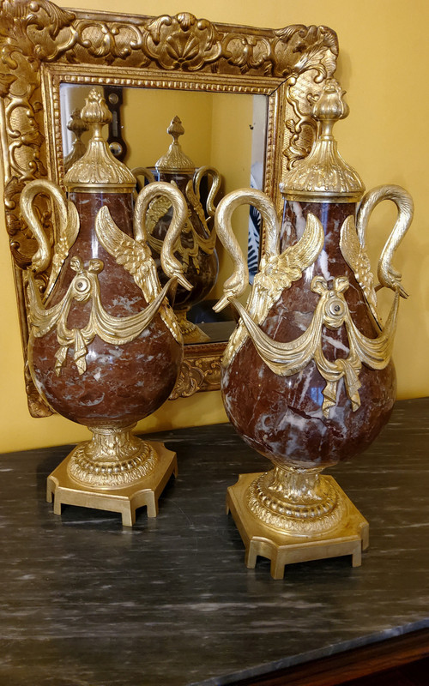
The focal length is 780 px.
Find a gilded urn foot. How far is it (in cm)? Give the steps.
Position in the image: (295, 523)
Endpoints: (226, 511), (367, 537)
Size in pixels = sqrt((367 - 226)**2 + (537 - 511)**2) = 143 px
True size ~ 15.6 cm
Distance = focal length * true size / size in pixels = 780 * 15.6 / 143 = 85.1 cm
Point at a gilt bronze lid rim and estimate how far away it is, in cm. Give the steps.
Position in the image: (99, 188)
Endpoints: (65, 187), (135, 188)
Size in pixels = sqrt((135 - 65)**2 + (188 - 187)**2) = 70 px
True size ~ 7.4 cm
Distance = focal length * true size / size in pixels = 780 * 7.4 / 70 = 82.5 cm
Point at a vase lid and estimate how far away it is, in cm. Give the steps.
Position in the image: (324, 157)
Endpoints: (319, 201), (333, 79)
Size in pixels = sqrt((333 - 319)**2 + (201 - 79)**2) = 123 px
True size ~ 12.2 cm
Distance = focal length * true size / size in pixels = 780 * 12.2 / 123 = 77.4 cm
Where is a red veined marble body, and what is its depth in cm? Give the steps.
Position in the image: (299, 394)
Endpoints: (299, 466), (322, 203)
Size in pixels = sqrt((322 - 299)**2 + (466 - 203)**2) = 264 px
True size ~ 26.5 cm
Distance = focal length * true size / size in pixels = 780 * 26.5 / 264 = 78.3 cm
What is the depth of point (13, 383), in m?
1.044
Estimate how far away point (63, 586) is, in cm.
80.6
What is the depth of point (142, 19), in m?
0.921
